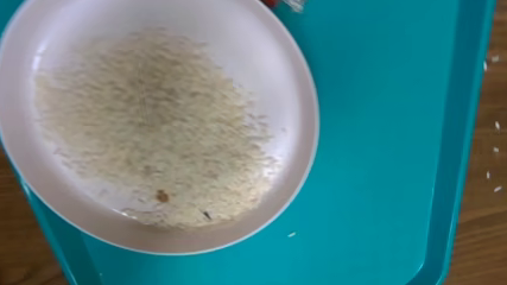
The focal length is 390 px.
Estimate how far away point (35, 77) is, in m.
0.220
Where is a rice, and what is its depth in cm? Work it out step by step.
Pixel: (156, 133)
Edges: (100, 39), (213, 223)
Size in the image = sqrt((213 - 100)^2 + (223 - 39)^2) = 216 px
True size: about 13.9 cm
Distance from the camera = focal length * true size / size in the image = 390 * 13.9 / 216 = 25.1 cm
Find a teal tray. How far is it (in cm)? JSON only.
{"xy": [391, 32], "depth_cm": 24.3}
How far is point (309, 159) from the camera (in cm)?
25.6
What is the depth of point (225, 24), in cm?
22.1
